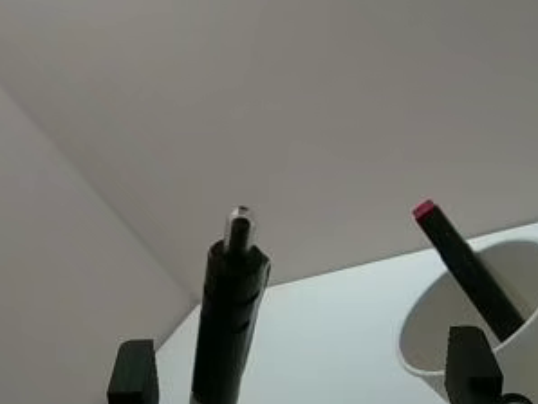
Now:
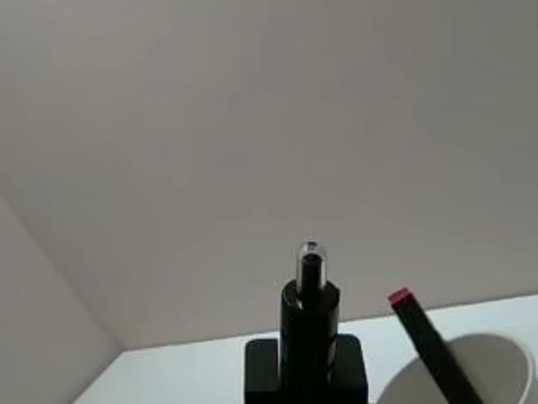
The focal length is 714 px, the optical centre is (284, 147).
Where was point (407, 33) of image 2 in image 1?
out of view
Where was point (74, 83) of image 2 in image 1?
[116, 43]
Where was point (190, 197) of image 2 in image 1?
[238, 144]
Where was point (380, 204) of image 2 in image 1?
[422, 132]
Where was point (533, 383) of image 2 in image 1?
out of view
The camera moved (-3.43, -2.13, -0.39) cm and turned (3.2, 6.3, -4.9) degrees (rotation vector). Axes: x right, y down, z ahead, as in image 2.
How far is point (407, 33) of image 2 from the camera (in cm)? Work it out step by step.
Match in image 1: out of view, so can't triangulate
Depth ≈ 52.9 cm
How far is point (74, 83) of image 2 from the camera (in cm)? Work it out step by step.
Match in image 1: (116, 43)
Lens distortion: small
With the camera's turn undone = (116, 43) rotated by (-3.2, -6.3, 4.9) degrees = (40, 63)
Parallax in x = 40 − 74 = -34 px
Pixels from centre = 40 − 284 = -244 px
Depth = (focal length × move right − pixels from centre × move ahead) ÷ parallax = (714 × (-3.43) − (-244) × (-0.39)) ÷ (-34) = (-2449.02 − 95.16) ÷ (-34) = -2544.18 ÷ (-34) = 74.8 cm
